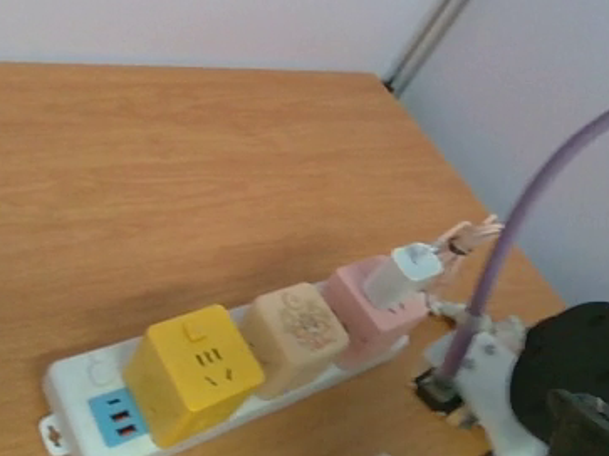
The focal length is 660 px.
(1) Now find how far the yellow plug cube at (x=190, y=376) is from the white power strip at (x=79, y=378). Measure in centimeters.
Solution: 8.3cm
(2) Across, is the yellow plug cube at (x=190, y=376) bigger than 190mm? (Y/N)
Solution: N
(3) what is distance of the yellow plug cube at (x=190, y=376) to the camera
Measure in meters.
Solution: 0.385m
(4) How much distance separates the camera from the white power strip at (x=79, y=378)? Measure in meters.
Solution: 0.422m
